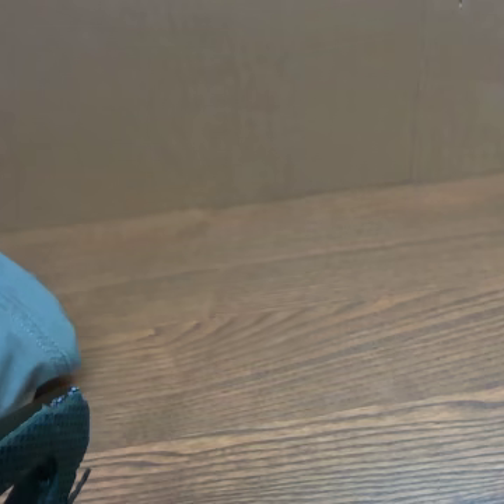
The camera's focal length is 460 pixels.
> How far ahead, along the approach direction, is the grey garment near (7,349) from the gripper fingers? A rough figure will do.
0.16 m or so.
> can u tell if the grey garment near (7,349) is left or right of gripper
Pretty sure it's left.
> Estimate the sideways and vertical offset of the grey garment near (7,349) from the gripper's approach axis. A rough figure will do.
You'd move 0.19 m to the left and 0.11 m down.
